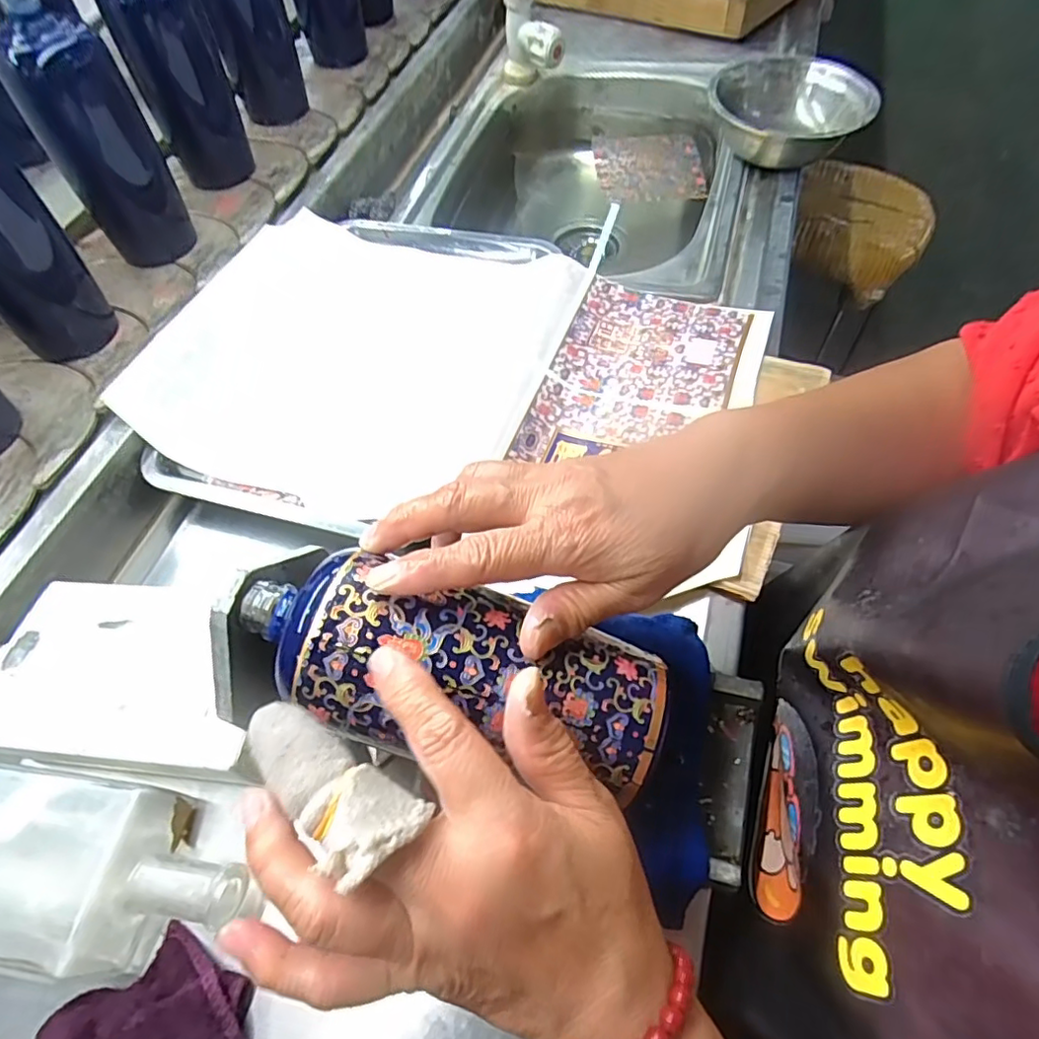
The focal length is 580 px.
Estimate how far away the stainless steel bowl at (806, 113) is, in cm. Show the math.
Edge pixels: (709, 104), (882, 104)
True size ≈ 18.2 cm
Size in pixels = 882 − 709 = 173 px
Distance = focal length × true size ÷ size in pixels = 580 × 18.2 ÷ 173 = 61.0 cm
